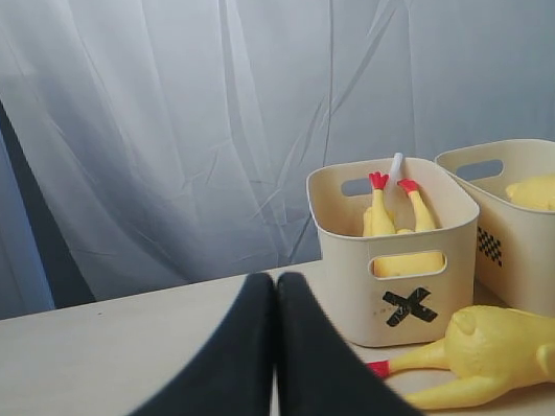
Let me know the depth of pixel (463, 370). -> 49.8 centimetres
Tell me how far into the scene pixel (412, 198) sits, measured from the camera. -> 72.3 centimetres
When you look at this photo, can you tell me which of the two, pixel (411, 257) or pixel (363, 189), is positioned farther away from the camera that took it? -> pixel (363, 189)
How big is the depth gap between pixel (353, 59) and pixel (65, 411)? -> 26.3 centimetres
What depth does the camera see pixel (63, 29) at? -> 78.5 centimetres
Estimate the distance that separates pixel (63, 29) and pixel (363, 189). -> 52.5 centimetres
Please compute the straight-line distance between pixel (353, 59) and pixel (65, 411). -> 62.9 centimetres
